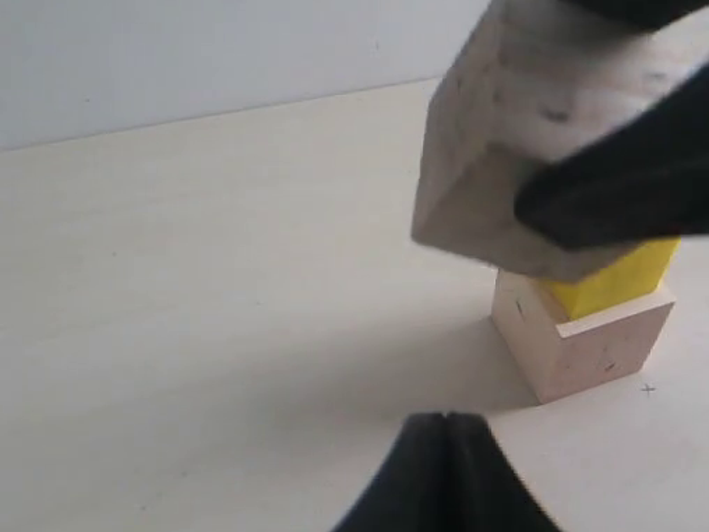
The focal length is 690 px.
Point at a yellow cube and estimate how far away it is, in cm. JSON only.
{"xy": [634, 277], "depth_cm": 38.9}
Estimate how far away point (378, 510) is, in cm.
8.4
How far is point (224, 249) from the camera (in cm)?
52.6
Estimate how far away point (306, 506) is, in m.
0.40
